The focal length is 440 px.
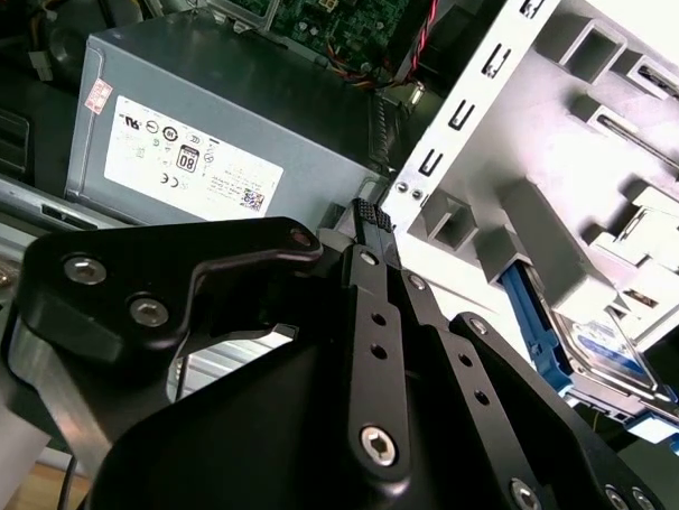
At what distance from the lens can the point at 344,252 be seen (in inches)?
5.27

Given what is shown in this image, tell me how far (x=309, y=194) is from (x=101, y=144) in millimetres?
98

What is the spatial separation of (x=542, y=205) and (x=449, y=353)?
10.57 inches

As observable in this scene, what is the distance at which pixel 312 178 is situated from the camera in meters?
0.206

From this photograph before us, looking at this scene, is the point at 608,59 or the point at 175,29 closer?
the point at 175,29

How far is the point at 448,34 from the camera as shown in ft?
0.566

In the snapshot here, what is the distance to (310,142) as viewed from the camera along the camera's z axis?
0.197 metres

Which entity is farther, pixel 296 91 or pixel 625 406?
pixel 625 406

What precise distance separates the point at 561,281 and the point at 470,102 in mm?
142

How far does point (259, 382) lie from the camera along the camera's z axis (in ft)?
0.246

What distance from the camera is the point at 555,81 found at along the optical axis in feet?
1.047

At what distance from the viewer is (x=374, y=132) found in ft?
0.813

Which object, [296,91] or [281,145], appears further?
[296,91]

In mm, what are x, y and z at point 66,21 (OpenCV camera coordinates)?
(-193, -165, 310)

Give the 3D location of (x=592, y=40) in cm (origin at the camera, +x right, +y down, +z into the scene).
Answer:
(16.5, -14.0, 28.8)

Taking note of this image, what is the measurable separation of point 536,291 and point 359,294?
10.53 inches

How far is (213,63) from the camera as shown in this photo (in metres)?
0.216
